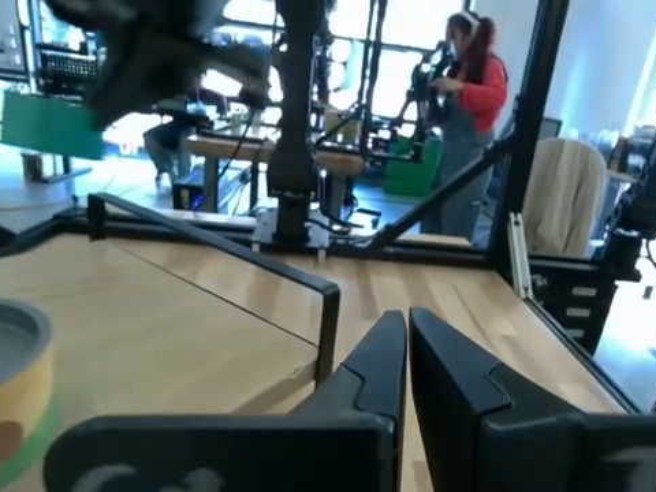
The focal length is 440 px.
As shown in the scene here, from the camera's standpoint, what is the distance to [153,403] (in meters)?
0.161

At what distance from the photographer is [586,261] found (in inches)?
30.70

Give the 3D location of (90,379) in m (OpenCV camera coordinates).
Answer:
(-0.089, 0.050, 0.172)

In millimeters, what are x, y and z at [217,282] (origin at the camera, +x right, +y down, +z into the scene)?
(-146, 49, 607)

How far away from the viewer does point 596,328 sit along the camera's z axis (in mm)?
783

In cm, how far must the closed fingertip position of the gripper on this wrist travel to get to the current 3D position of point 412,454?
27.9

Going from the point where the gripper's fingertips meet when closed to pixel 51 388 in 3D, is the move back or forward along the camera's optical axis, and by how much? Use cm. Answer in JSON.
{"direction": "forward", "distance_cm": 3.3}

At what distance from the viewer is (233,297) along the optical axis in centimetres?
57.1

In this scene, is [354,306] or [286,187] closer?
[354,306]

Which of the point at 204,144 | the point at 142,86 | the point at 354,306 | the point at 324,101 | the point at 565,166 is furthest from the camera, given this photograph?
the point at 565,166

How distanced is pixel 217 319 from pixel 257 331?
2.2cm

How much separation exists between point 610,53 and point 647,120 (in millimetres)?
656

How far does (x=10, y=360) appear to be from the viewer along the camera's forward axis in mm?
135

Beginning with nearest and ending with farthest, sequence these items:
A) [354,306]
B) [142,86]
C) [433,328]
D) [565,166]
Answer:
[433,328] < [142,86] < [354,306] < [565,166]

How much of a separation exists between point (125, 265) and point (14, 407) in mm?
162

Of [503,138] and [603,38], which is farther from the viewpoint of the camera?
[603,38]

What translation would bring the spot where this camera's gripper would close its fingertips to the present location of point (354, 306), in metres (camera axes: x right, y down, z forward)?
(0.017, 0.059, 0.468)

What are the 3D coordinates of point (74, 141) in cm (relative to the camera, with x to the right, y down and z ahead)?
(-17.0, -7.0, 31.2)

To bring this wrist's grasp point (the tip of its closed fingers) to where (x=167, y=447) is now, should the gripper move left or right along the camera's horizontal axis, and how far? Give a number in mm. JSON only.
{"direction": "left", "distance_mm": 32}

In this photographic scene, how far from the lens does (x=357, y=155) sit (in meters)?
2.005

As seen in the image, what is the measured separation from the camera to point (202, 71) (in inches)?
13.15

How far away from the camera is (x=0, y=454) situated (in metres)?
0.122

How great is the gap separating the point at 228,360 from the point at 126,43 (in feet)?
0.810

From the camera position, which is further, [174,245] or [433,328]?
[174,245]

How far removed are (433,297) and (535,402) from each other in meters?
0.584

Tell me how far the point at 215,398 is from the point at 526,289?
60.7cm

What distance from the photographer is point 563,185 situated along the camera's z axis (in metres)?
2.196
